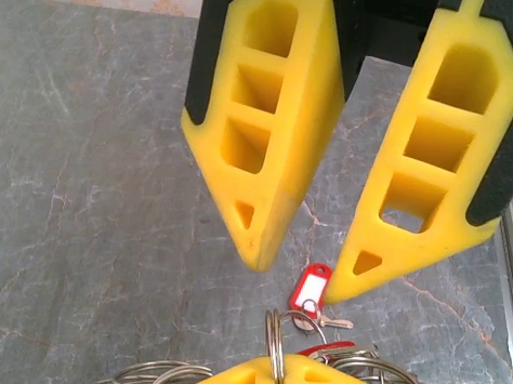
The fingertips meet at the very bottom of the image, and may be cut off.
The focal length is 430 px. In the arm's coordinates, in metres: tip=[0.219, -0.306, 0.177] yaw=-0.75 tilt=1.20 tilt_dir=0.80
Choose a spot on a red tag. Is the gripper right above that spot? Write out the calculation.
Red tag: at (306, 298)
Spot straight below the gripper: below the picture
Gap right in the picture ≈ 0.024 m
Gap up in the picture ≈ 0.122 m
Picture right, in the arm's axes = (cos(yaw), sin(yaw)) = (cos(-0.75), sin(-0.75)) = (0.732, -0.682)
Picture up, in the arm's axes = (-sin(yaw), cos(yaw)) = (0.682, 0.732)
Move = gap right · picture right + gap up · picture up = 0.024 · (0.732, -0.682) + 0.122 · (0.682, 0.732) = (0.101, 0.073) m
Goal = tip + move = (0.219, -0.306) + (0.101, 0.073) = (0.320, -0.233) m
Length of the move = √(0.101² + 0.073²) = 0.125 m
Lined up (within 0.02 m)? 0.125 ≥ 0.02, so no
